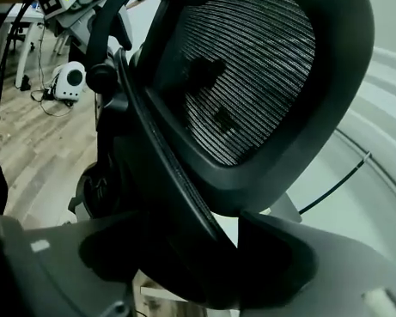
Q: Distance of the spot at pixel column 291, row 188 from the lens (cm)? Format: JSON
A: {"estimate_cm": 100.4}
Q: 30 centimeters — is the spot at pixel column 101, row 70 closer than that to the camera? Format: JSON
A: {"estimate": true}
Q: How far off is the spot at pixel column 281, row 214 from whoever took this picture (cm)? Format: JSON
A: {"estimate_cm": 74.8}
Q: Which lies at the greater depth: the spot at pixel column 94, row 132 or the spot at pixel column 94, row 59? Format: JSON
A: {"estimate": "spot at pixel column 94, row 132"}
